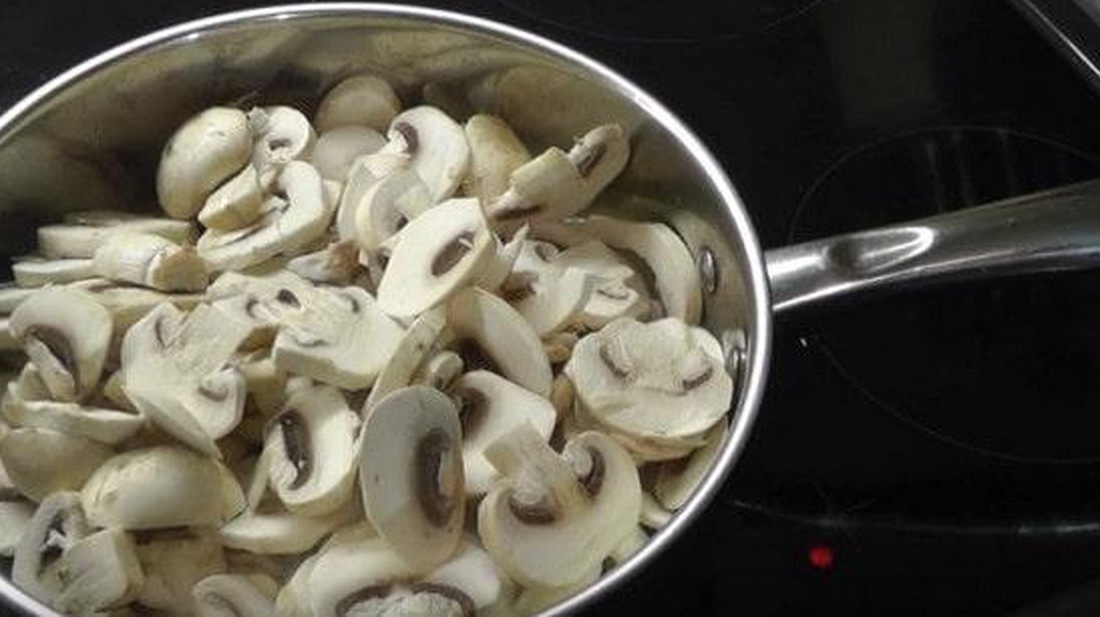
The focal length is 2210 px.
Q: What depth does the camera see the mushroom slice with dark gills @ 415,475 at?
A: 21.9 in.
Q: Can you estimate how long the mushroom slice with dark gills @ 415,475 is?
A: 1.8 in.
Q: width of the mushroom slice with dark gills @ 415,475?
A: 1.0 in.
